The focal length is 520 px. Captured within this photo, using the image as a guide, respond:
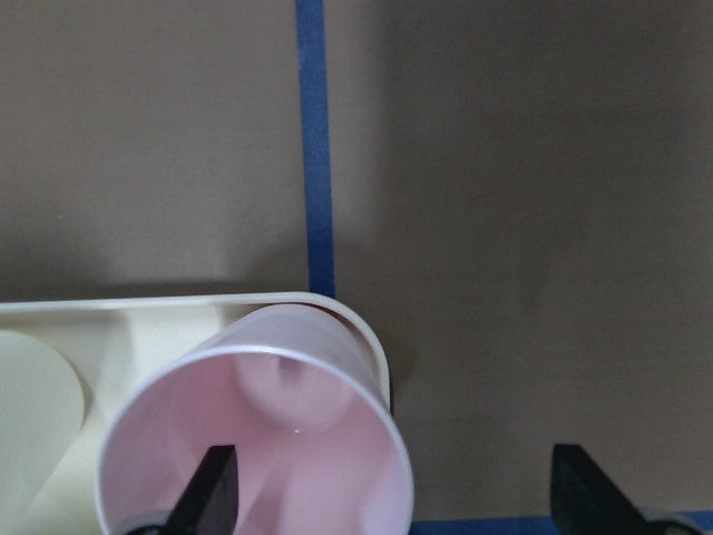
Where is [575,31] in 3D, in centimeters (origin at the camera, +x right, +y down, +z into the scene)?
(7.8, -8.6, 18.7)

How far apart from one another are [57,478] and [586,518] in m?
0.202

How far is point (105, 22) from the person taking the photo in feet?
0.601

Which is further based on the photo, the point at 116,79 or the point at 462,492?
the point at 462,492

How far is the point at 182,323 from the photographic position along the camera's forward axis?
0.201 meters

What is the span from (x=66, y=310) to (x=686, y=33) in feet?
0.828

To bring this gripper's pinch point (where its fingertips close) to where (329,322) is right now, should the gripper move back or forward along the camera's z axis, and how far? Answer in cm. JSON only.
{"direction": "forward", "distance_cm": 2.8}

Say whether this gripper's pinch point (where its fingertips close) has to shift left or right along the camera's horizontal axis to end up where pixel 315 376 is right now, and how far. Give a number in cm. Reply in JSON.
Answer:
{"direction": "left", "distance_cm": 3.0}

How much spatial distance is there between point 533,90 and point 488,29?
27mm

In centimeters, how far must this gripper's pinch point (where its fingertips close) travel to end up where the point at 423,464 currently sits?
6.4

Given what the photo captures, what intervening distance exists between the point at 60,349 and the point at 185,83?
0.114m

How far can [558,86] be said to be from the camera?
190mm

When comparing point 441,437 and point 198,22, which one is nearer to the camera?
point 198,22

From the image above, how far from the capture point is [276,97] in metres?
0.189

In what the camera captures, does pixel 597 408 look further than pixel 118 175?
Yes

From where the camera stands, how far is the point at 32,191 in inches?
7.61

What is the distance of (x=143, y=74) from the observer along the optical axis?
0.186 m

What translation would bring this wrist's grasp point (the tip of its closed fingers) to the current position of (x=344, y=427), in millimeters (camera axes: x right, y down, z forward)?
(-18, 4, 42)

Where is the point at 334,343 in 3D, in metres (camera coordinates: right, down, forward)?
(-0.008, 0.023, 0.162)

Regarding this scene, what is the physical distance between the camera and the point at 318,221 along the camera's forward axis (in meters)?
0.197

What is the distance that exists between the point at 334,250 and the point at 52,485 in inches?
6.03

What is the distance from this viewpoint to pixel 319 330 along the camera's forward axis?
0.548ft

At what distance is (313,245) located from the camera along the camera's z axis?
199mm

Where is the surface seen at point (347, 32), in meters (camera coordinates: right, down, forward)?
(-0.004, -0.085, 0.185)

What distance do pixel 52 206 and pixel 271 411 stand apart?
11.5 cm
